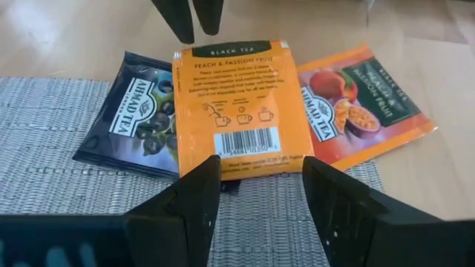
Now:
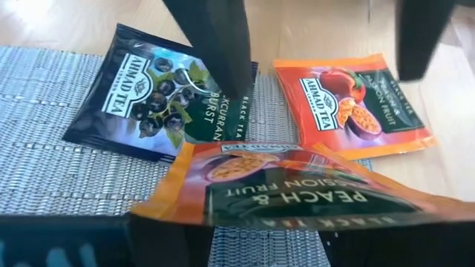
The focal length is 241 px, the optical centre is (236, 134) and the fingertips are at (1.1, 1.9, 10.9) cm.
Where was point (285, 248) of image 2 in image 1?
[290, 262]
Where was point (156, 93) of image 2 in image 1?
[159, 113]
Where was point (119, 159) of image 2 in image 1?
[124, 178]
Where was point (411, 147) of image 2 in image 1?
[412, 135]
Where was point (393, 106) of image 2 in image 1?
[387, 97]
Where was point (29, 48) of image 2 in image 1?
[40, 78]
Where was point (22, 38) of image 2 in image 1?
[34, 69]
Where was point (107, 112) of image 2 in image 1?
[114, 132]
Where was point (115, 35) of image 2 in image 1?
[123, 62]
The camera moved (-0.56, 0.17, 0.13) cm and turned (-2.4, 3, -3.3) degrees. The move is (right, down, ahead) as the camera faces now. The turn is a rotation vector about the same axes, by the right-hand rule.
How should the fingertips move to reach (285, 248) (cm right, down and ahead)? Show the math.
Match in image 1: (290, 262)
Lens distortion: small
With the camera's turn undone = (290, 262) rotated by (2.4, -3, 3.3) degrees = (269, 251)
Parallax in x = 269 − 285 = -16 px
Pixels from centre = 269 − 236 = 33 px
Depth = (focal length × move right − pixels from centre × move ahead) ÷ parallax = (241 × (-0.56) − 33 × 0.13) ÷ (-16) = (-134.96 − 4.29) ÷ (-16) = -139.25 ÷ (-16) = 8.7 cm
Right of the camera = (x − centre x) × depth ÷ focal length = (285 − 236) × 8.7 ÷ 241 = 1.8 cm
Down from the camera = (y − centre y) × depth ÷ focal length = (248 − 134) × 8.7 ÷ 241 = 4.1 cm
Offset = (right, down, depth) − fingertips = (1.8, 4.1, 8.7) − (1.1, 1.9, 10.9) = (0.7, 2.2, -2.2) cm
If I closed now, would that point be between the fingertips? maybe
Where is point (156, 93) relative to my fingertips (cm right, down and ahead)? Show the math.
Match in image 1: (159, 113)
Lens distortion: small
With the camera's turn undone = (159, 113) rotated by (2.4, -3, 3.3) degrees = (146, 97)
Parallax in x = 146 − 156 = -10 px
Pixels from centre = 146 − 236 = -90 px
Depth = (focal length × move right − pixels from centre × move ahead) ÷ parallax = (241 × (-0.56) − (-90) × 0.13) ÷ (-10) = (-134.96 − (-11.7)) ÷ (-10) = -123.26 ÷ (-10) = 12.3 cm
Right of the camera = (x − centre x) × depth ÷ focal length = (156 − 236) × 12.3 ÷ 241 = -4.1 cm
Down from the camera = (y − centre y) × depth ÷ focal length = (93 − 134) × 12.3 ÷ 241 = -2.1 cm
Offset = (right, down, depth) − fingertips = (-4.1, -2.1, 12.3) − (1.1, 1.9, 10.9) = (-5.2, -4.0, 1.4) cm
If I closed now, would that point be between the fingertips? no
